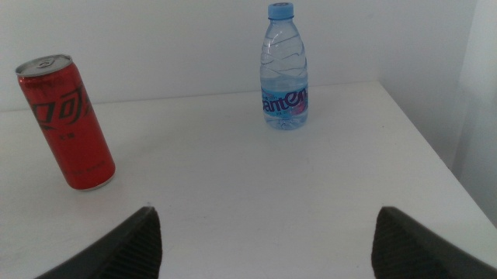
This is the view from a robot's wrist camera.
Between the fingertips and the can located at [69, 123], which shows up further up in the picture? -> the can located at [69, 123]
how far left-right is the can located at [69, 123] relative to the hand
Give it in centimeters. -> left by 19.4 cm
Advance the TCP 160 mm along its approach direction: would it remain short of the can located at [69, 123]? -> yep
